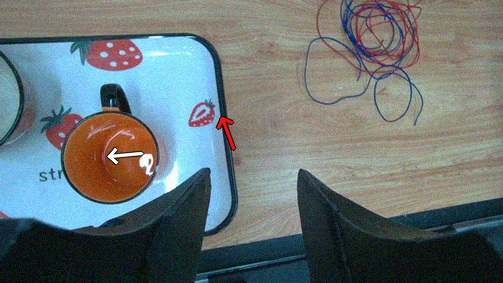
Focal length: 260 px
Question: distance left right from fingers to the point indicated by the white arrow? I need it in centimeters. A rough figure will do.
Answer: left 18 centimetres

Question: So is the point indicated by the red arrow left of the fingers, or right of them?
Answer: left

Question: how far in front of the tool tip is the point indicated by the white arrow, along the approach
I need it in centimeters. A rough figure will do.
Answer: about 11 centimetres

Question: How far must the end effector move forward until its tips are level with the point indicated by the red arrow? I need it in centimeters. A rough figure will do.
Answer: about 17 centimetres

